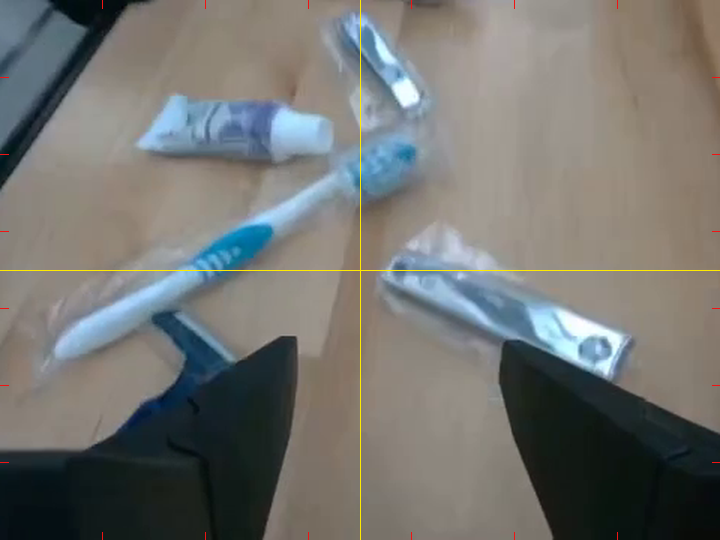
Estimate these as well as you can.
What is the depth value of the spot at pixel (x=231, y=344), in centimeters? Approximately 17.6 cm.
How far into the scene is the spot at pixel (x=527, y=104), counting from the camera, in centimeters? Approximately 20.8 cm.
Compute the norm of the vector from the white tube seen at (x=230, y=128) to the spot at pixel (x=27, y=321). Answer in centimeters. Approximately 11.7 cm.
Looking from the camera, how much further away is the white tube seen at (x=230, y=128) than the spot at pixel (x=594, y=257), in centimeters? Approximately 4.7 cm.
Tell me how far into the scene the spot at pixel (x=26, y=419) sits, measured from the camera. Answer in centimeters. Approximately 17.7 cm.
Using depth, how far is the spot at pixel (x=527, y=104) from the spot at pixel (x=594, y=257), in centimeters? Approximately 8.0 cm.
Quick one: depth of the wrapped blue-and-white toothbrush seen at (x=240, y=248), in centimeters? Approximately 18.7 cm.
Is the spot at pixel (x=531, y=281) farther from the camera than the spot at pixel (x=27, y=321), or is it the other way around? The spot at pixel (x=27, y=321).
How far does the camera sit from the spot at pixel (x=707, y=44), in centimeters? Approximately 20.4 cm.
